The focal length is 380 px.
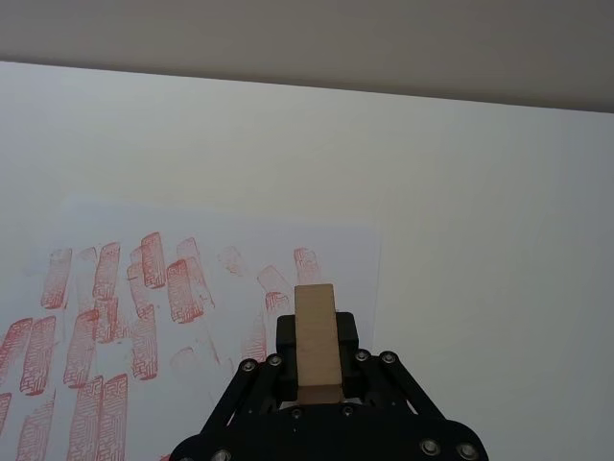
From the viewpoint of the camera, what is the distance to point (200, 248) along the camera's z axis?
7.98 inches

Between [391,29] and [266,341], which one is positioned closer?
[266,341]

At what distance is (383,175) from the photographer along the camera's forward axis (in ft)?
0.717

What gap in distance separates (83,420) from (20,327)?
2.47 inches

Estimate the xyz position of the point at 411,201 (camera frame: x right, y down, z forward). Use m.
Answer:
(0.057, -0.016, 0.207)

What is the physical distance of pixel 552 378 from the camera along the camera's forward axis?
156mm

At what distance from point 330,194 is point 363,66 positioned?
0.429ft

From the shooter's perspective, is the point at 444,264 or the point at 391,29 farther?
the point at 391,29

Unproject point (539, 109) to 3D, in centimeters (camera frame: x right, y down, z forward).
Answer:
(14.6, -7.6, 23.5)

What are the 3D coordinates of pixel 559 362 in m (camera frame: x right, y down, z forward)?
(0.107, 0.056, 0.159)

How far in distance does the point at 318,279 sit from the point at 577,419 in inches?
4.71

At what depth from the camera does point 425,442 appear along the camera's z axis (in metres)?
0.103

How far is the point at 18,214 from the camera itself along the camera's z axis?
22.6cm

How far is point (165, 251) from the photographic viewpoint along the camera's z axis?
203mm

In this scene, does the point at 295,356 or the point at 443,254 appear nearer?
the point at 295,356

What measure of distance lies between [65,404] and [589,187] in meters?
0.281

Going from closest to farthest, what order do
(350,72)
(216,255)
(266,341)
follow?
(266,341) → (216,255) → (350,72)

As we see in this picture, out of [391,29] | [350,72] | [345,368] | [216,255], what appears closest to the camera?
[345,368]

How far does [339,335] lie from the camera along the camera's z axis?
15.9 centimetres

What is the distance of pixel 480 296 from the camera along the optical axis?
0.579 feet

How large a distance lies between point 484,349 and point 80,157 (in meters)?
0.262

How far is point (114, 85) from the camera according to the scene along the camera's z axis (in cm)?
28.8

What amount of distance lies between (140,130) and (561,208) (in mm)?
261
